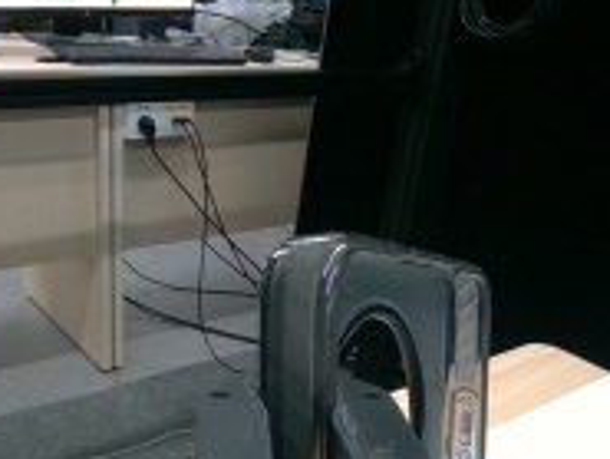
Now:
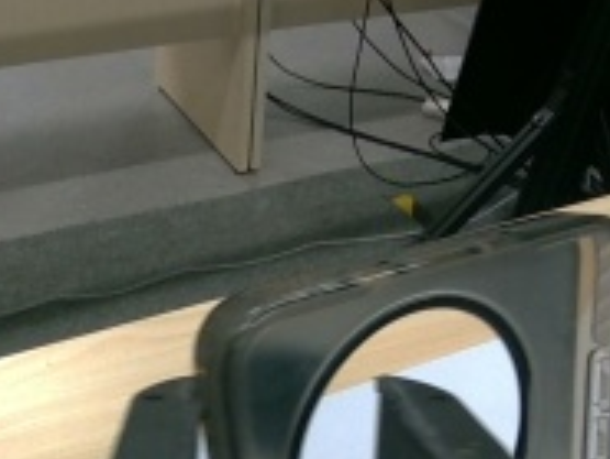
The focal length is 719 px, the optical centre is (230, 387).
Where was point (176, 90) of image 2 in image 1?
[43, 298]
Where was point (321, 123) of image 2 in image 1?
[177, 322]
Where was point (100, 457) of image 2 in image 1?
out of view
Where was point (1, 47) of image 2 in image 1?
out of view
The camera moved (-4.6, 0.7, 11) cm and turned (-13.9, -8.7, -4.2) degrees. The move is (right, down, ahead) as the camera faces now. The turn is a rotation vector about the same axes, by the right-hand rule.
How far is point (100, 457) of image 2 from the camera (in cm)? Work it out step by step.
Same point in image 1: out of view, so can't triangulate
Depth ~ 29.7 cm
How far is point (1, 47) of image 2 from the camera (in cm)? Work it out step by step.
Same point in image 1: out of view, so can't triangulate
Depth ~ 136.9 cm
